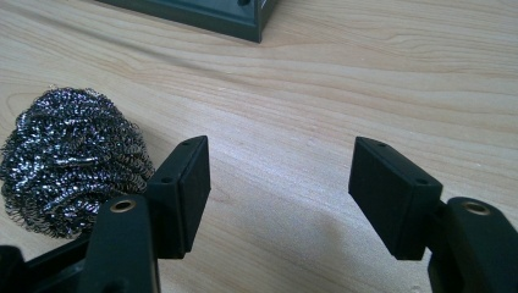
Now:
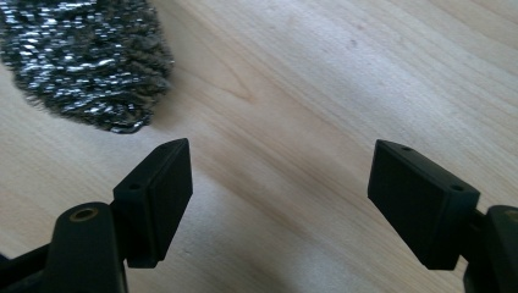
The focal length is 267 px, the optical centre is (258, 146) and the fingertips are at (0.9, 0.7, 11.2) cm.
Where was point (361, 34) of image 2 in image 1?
[315, 134]
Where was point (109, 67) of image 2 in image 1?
[93, 163]
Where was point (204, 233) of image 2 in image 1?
out of view
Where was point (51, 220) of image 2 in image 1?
out of view
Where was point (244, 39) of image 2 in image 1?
[216, 153]
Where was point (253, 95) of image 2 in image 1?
[231, 197]
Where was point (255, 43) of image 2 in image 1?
[227, 155]
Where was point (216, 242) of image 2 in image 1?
out of view
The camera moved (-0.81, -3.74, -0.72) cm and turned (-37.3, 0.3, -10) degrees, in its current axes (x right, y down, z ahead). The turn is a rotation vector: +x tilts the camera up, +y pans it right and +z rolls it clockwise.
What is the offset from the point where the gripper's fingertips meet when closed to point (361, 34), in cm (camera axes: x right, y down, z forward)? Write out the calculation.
Same point in image 1: (315, 134)
Lens distortion: small
Corrected for the turn = (315, 134) rotated by (37.3, -0.3, 10) degrees = (349, -60)
Disparity in y = -60 - 34 = -94 px
Pixels from centre = -60 - 146 = -206 px
Depth = (focal length × move down - pixels from centre × move ahead) / disparity = (267 × (-3.74) - (-206) × (-0.72)) / (-94) = (-998.58 - 148.32) / (-94) = -1146.9 / (-94) = 12.2 cm
Right of the camera = (x - centre x) × depth / focal length = (361 - 258) × 12.2 / 267 = 4.7 cm
Down from the camera = (y - centre y) × depth / focal length = (34 - 146) × 12.2 / 267 = -5.1 cm
From the fingertips = (right, down, depth) - fingertips = (4.7, -5.1, 12.2) - (0.9, 0.7, 11.2) = (3.8, -5.8, 1.0) cm
Between the fingers? no
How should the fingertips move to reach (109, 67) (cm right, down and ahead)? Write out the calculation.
Same point in image 1: (93, 163)
Lens distortion: small
Corrected for the turn = (93, 163) rotated by (37.3, -0.3, 10) degrees = (67, -72)
Disparity in y = -72 - 67 = -139 px
Pixels from centre = -72 - 146 = -218 px
Depth = (focal length × move down - pixels from centre × move ahead) / disparity = (267 × (-3.74) - (-218) × (-0.72)) / (-139) = (-998.58 - 156.96) / (-139) = -1155.54 / (-139) = 8.3 cm
Right of the camera = (x - centre x) × depth / focal length = (109 - 258) × 8.3 / 267 = -4.6 cm
Down from the camera = (y - centre y) × depth / focal length = (67 - 146) × 8.3 / 267 = -2.5 cm
From the fingertips = (right, down, depth) - fingertips = (-4.6, -2.5, 8.3) - (0.9, 0.7, 11.2) = (-5.5, -3.2, -2.9) cm
Between the fingers? no
